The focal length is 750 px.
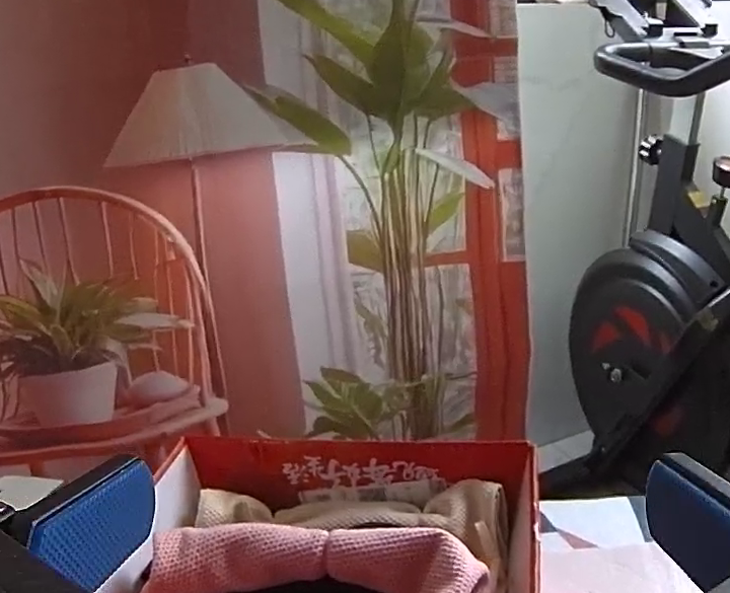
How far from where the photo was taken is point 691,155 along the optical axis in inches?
45.39

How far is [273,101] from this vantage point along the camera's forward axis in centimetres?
99.9

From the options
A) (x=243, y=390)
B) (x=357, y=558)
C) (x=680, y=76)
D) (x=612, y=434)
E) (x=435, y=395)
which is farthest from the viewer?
(x=612, y=434)

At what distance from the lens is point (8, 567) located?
76mm

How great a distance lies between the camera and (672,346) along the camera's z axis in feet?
4.067

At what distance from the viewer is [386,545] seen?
503mm

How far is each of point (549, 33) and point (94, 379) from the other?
1.098 m

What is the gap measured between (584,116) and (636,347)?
1.705ft

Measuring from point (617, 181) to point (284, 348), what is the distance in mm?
906

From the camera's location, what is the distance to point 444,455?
24.35 inches

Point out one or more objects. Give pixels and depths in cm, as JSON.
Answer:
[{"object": "patterned cover", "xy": [599, 588], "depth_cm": 59.8}, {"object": "red box", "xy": [523, 547], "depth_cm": 51.5}, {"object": "pink cloth", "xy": [336, 563], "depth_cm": 50.4}]

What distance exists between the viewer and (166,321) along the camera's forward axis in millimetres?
1040

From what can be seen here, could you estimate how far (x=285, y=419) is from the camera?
1.144 meters

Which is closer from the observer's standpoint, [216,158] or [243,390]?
[216,158]

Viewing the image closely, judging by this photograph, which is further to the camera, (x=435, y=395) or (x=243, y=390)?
(x=435, y=395)

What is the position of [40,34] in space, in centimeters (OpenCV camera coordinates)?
(-41.8, -33.1, 86.6)

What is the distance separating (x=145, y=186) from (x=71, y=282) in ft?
0.543

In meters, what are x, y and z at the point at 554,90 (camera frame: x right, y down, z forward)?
(0.390, -0.427, 1.502)
